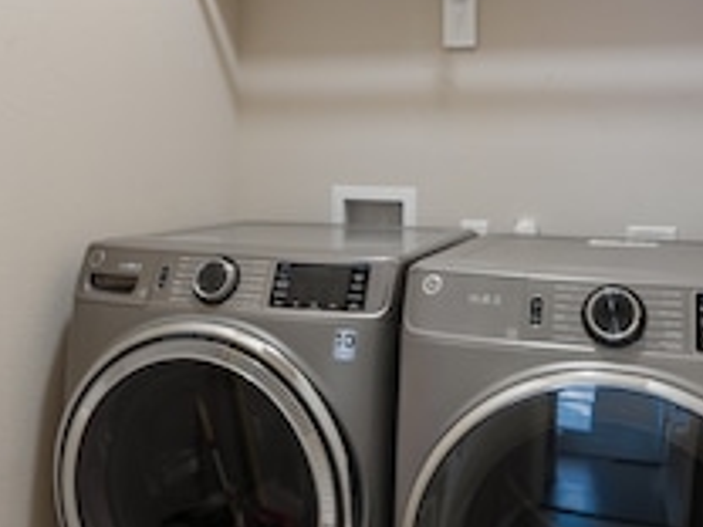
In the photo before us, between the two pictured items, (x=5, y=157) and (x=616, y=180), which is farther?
(x=616, y=180)

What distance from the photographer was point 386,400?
46.2 inches

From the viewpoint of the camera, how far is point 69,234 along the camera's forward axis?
1438mm

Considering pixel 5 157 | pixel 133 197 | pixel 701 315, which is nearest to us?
pixel 701 315

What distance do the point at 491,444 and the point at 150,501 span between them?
65cm

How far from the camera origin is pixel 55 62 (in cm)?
137

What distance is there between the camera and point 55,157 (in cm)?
139

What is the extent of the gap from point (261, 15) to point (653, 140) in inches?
44.0

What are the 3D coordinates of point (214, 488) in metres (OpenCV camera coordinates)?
(-0.22, 0.39, 1.31)

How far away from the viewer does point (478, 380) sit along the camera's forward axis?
3.44 ft

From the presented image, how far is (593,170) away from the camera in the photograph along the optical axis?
1648 millimetres

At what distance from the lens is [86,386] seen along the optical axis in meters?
1.30

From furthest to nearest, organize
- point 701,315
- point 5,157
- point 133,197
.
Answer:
point 133,197
point 5,157
point 701,315

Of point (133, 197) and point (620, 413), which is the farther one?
point (133, 197)

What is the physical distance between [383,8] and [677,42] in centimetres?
77

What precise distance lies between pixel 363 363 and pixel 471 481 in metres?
0.25

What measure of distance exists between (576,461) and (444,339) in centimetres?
26

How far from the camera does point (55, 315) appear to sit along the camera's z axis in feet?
4.68

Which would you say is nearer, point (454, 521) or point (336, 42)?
point (454, 521)

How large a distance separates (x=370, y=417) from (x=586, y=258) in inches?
18.8

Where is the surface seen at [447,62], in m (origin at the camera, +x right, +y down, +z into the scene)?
(0.27, -0.54, 1.75)

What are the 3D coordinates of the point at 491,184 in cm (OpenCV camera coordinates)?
(38, -21, 174)

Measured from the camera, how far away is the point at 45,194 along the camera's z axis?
1.38m
